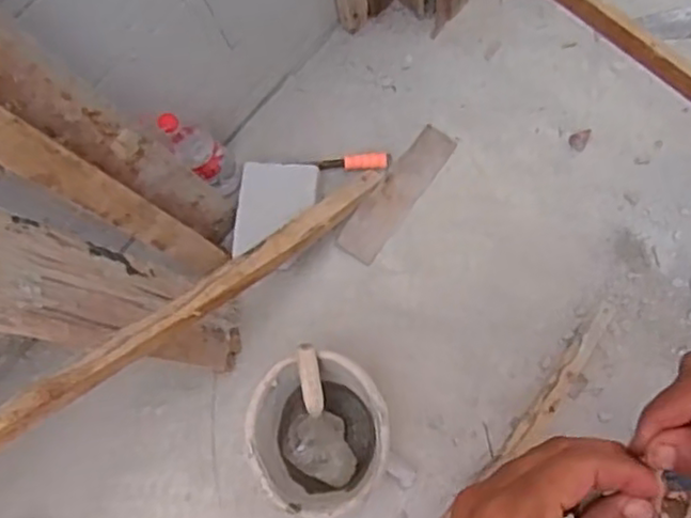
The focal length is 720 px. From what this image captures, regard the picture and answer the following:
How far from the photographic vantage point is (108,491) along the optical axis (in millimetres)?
1342

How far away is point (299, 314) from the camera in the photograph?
140.3cm

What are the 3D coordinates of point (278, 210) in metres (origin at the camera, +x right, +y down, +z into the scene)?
(-0.125, -0.091, 1.372)

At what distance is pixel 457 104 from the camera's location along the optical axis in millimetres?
1442

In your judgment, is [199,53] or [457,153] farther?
[457,153]

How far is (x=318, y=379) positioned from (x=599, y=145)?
721 millimetres

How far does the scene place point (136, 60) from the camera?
109.8 cm

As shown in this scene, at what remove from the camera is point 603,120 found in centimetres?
140.8

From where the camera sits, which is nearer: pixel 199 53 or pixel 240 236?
pixel 199 53

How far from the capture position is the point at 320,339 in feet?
4.595

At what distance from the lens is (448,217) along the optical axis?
4.590 feet

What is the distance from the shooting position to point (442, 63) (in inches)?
57.45

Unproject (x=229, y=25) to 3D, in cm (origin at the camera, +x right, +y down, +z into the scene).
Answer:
(-19.6, -39.8, 123.3)

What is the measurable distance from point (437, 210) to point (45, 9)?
76.7 centimetres

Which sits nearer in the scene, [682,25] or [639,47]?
[639,47]

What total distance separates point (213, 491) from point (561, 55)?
1079 millimetres

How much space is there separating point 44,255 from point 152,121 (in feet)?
1.100

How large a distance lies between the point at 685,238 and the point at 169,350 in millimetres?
955

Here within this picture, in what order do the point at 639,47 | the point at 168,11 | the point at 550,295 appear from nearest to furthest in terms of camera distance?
the point at 639,47, the point at 168,11, the point at 550,295

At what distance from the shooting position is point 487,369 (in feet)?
4.427

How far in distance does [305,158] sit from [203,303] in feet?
1.537

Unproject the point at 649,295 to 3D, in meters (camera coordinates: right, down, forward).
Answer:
(0.570, 0.068, 1.320)

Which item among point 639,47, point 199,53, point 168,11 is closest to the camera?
point 639,47
